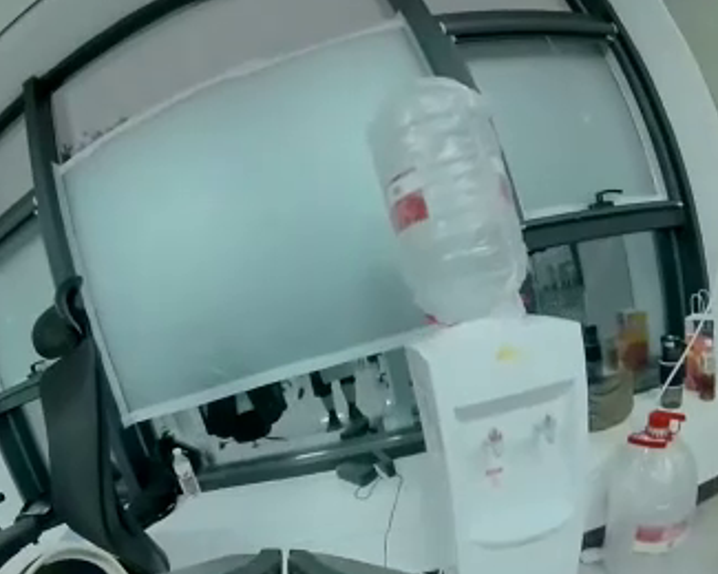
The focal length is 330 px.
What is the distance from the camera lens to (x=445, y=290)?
2.233 ft

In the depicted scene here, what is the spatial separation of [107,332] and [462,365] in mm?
1415

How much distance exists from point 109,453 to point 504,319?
2.769 feet

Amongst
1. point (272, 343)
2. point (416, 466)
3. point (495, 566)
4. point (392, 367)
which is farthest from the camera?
point (392, 367)

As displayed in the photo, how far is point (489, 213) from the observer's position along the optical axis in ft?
2.088

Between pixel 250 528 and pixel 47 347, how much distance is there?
87.2cm

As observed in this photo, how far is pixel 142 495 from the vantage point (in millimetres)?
981

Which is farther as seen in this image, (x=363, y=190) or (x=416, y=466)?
(x=363, y=190)

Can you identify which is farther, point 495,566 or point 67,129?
point 67,129

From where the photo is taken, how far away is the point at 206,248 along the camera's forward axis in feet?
4.046

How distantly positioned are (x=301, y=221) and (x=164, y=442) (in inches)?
44.14

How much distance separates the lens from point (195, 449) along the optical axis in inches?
49.09

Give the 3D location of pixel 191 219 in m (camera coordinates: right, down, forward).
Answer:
(-0.639, -0.293, 1.236)

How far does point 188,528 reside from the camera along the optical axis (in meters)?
0.865

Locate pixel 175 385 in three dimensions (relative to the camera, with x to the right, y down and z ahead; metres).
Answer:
(-0.760, 0.382, 1.203)

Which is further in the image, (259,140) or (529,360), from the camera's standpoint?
(259,140)

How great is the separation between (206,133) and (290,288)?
71.7 cm

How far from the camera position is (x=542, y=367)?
1.916 ft

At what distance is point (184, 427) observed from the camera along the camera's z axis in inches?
48.97

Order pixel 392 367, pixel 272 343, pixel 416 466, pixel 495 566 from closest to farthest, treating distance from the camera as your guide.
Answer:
pixel 495 566 < pixel 416 466 < pixel 272 343 < pixel 392 367

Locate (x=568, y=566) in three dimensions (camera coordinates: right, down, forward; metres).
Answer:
(0.535, 0.589, 0.560)

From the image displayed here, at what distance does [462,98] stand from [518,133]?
0.827 metres

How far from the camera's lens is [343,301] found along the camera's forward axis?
4.107ft
